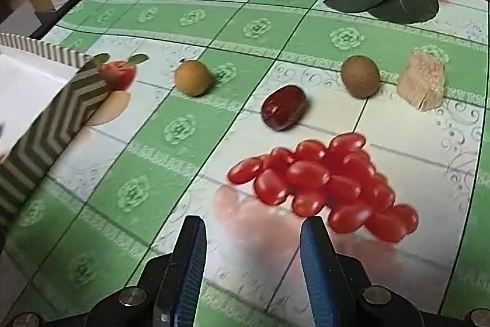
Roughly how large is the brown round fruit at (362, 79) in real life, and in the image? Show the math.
Real size ~ 2.4 cm
Edges: (351, 56), (370, 95)
Size in pixels = sqrt((370 - 351)**2 + (95 - 56)**2) = 43 px
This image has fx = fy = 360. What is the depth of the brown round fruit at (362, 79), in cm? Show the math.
Distance = focal length * real size / size in pixels = 360 * 2.4 / 43 = 20.1 cm
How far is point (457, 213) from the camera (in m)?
0.143
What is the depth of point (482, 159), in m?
0.154
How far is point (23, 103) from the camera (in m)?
0.280
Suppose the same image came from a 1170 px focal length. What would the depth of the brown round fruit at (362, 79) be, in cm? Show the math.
Distance = focal length * real size / size in pixels = 1170 * 2.4 / 43 = 65.3 cm
